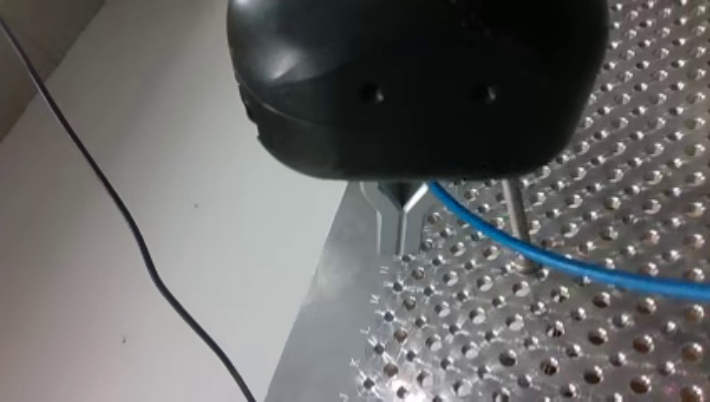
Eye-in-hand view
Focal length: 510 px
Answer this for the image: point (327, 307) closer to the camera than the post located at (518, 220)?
nope
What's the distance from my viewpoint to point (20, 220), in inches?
I'd say 69 in.
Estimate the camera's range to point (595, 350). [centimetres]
It's about 25 cm away.
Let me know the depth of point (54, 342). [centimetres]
The camera is 138 cm from point (54, 342).
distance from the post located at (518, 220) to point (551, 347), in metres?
~0.07 m
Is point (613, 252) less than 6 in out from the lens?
nope
